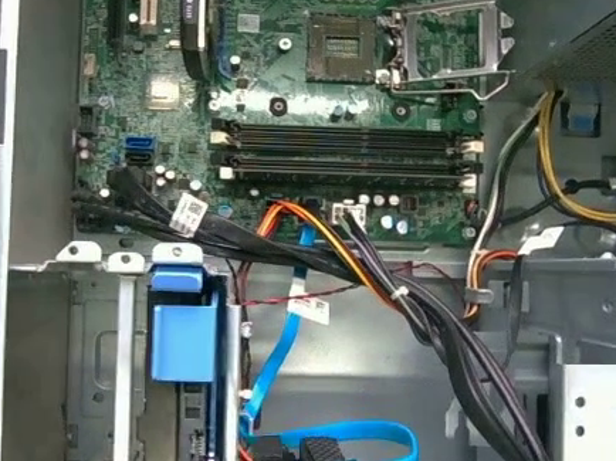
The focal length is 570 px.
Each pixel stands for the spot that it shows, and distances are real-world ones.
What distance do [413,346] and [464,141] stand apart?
0.131 metres

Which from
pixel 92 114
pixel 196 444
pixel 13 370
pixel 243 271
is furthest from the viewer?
pixel 92 114

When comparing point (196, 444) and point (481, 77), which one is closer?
point (196, 444)

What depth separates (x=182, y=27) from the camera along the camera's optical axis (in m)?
0.271

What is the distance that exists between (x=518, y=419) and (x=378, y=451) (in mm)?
134

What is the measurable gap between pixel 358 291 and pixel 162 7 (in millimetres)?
212

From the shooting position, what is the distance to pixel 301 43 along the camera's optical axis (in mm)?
348

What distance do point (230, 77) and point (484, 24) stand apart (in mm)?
153

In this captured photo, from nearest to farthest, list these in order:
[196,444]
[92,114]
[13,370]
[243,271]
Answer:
[196,444] → [13,370] → [243,271] → [92,114]

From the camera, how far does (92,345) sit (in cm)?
33.4

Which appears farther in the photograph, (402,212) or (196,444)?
(402,212)

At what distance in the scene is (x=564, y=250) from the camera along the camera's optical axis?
0.913ft

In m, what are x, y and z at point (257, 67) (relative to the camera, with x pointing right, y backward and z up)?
(-0.031, -0.344, 0.099)

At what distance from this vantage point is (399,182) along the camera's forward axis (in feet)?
1.110

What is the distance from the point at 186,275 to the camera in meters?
0.188

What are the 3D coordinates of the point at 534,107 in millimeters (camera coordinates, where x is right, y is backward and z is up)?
(142, -370, 78)

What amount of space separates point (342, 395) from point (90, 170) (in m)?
0.208

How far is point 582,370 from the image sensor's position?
0.667 ft

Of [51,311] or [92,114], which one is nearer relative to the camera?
[51,311]

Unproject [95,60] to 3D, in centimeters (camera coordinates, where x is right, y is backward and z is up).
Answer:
(-12.8, -33.1, 10.3)

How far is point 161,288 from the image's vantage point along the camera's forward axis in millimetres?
189

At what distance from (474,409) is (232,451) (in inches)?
4.15

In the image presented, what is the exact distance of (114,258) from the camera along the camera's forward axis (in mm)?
190
